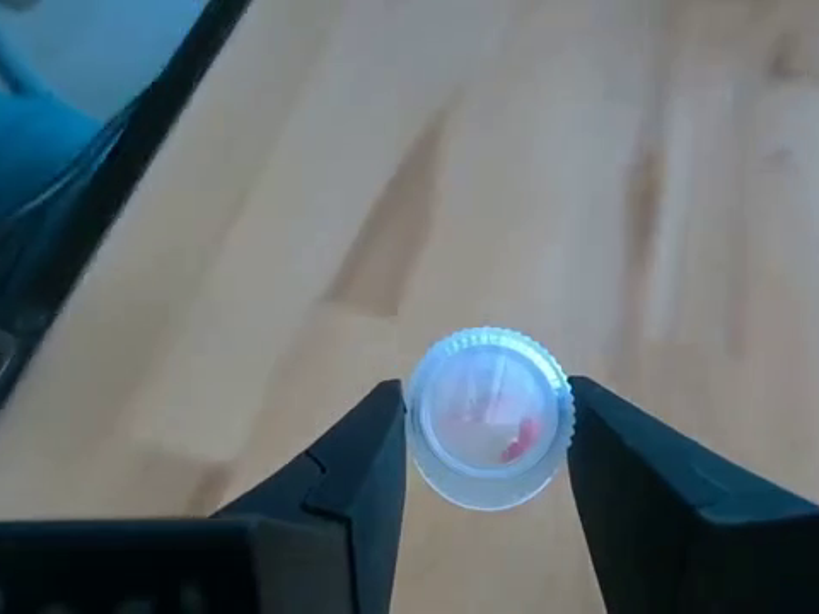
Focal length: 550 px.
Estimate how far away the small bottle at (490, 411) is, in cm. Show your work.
Physical size: about 3.2 cm
Endpoints: (490, 328), (490, 510)
Size in the image = 510 - 328 = 182 px
Depth = focal length * physical size / size in the image = 550 * 3.2 / 182 = 9.7 cm
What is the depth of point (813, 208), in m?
0.234
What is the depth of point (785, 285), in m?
0.219
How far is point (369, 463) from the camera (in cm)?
7.0
